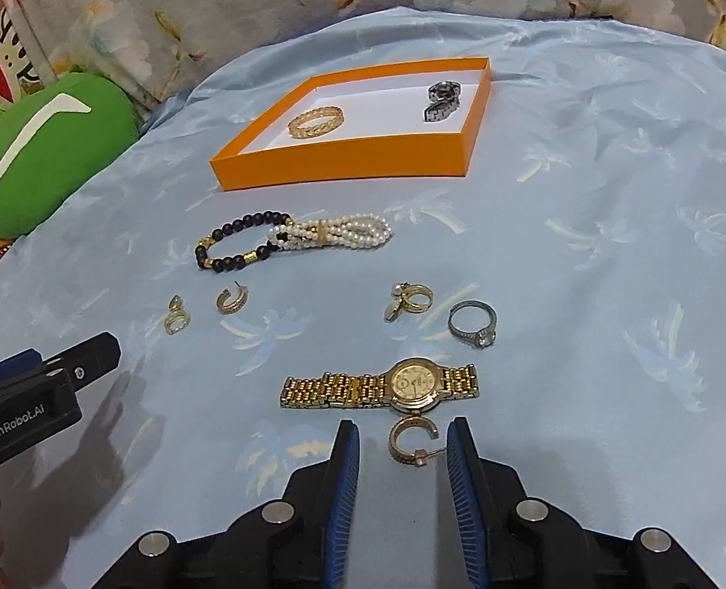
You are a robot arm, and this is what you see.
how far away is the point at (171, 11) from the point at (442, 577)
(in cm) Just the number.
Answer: 73.1
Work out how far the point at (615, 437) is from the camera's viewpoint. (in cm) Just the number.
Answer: 11.6
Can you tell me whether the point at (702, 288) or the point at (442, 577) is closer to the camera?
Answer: point at (442, 577)
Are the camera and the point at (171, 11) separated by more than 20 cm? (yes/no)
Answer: yes
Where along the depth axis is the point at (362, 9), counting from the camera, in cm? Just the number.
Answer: 47.9
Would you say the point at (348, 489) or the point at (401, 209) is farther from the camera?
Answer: point at (401, 209)
